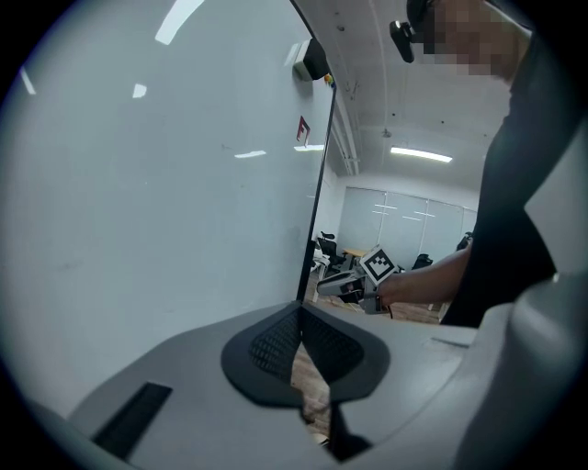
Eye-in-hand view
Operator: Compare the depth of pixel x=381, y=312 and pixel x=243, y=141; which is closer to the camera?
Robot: Pixel x=243, y=141 is in front.
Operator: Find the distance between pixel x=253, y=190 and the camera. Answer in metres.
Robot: Depth: 0.183 m.
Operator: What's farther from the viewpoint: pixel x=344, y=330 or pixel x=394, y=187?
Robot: Pixel x=394, y=187.
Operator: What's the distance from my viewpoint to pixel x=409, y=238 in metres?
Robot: Maybe 2.806 m.
